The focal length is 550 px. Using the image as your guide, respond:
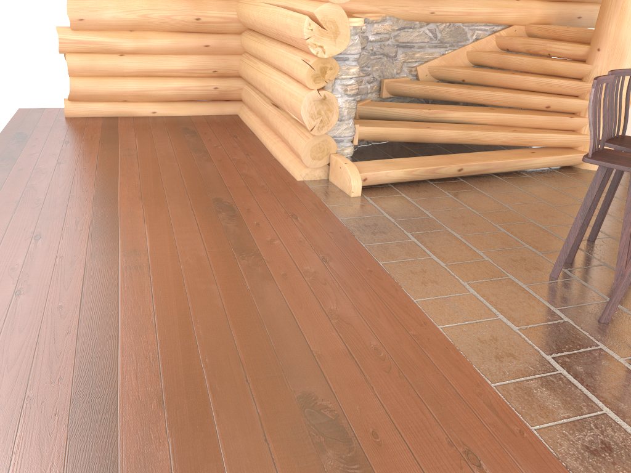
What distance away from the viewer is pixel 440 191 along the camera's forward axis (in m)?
5.28

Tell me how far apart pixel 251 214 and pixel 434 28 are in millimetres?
3630

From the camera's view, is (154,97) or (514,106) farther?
(154,97)

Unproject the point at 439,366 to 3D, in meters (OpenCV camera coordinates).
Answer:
(0.63, 0.67, 2.80)

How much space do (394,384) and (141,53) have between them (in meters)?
6.27

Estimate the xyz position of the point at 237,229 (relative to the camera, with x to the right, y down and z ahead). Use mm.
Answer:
(-606, -55, 4246)

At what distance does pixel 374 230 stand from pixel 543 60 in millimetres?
3423

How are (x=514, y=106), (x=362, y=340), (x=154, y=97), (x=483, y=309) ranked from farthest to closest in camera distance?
(x=154, y=97) → (x=514, y=106) → (x=483, y=309) → (x=362, y=340)

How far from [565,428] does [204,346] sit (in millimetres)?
1771

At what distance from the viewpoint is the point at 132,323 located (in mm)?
3027

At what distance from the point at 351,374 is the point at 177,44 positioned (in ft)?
19.7

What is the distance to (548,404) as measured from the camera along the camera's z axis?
258 cm

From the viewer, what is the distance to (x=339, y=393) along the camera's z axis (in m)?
2.57

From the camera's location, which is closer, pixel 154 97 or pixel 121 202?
pixel 121 202

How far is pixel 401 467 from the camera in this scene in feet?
7.19

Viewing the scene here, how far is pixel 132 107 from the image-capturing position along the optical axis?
750 cm

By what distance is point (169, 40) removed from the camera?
7.30 m

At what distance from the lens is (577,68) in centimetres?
602

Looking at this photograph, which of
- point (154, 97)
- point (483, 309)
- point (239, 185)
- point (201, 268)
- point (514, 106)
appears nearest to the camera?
point (483, 309)

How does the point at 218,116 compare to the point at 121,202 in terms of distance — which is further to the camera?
the point at 218,116

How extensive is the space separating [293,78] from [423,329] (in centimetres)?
342

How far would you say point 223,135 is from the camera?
686cm

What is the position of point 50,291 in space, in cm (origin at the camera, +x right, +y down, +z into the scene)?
(-160, 33, 329)
